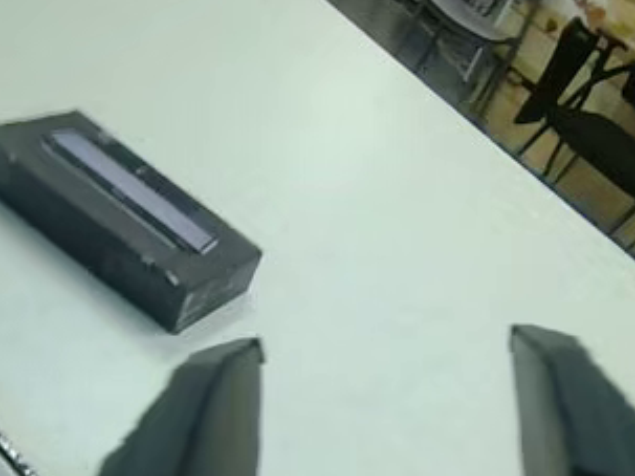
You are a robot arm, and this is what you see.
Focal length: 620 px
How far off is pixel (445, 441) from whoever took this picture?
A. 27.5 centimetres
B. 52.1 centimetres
A

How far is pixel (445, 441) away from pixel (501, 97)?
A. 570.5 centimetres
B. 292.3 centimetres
B

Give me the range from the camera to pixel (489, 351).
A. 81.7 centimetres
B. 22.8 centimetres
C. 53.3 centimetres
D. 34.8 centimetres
D

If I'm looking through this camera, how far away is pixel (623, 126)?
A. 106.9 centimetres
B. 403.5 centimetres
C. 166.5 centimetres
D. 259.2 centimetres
D

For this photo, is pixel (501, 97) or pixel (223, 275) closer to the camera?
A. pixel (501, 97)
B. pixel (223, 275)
B

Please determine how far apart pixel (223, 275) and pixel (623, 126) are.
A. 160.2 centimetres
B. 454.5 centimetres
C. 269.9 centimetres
C

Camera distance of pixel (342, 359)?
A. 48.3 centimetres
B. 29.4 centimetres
B

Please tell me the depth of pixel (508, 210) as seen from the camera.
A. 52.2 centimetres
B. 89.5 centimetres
A

